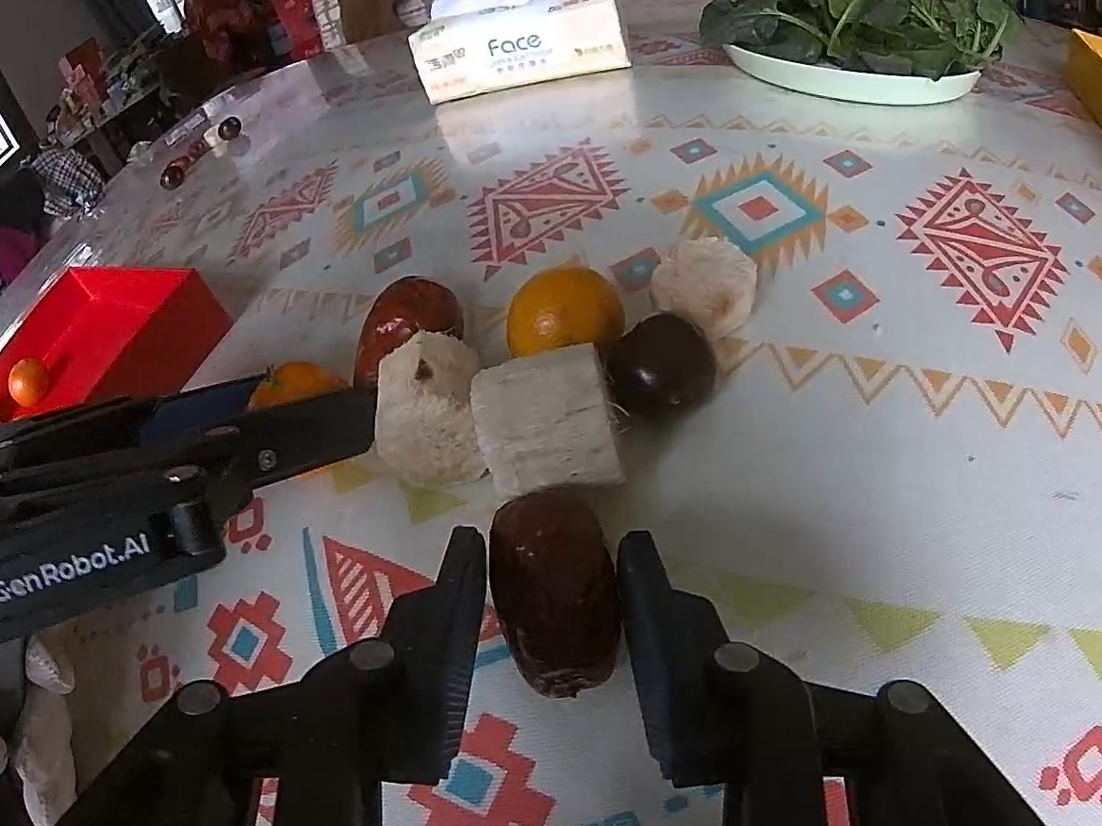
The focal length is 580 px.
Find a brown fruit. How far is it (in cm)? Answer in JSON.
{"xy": [556, 602], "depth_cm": 10.1}
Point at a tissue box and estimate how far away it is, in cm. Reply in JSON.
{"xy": [567, 32], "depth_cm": 30.8}
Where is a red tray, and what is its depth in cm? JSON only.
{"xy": [117, 330], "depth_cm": 28.7}
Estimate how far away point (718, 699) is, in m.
0.071
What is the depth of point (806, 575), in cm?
11.7
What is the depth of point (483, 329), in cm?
19.7
